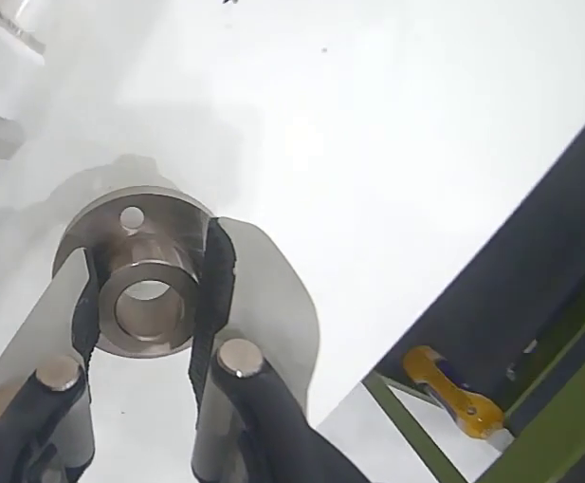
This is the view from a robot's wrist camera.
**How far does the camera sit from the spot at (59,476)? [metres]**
0.072

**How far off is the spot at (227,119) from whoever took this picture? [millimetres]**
145

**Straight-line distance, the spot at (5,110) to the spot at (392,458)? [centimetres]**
126.3

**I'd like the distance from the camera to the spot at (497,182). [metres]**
0.185

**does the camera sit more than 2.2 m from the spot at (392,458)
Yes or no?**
No

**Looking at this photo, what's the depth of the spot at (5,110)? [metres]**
0.103

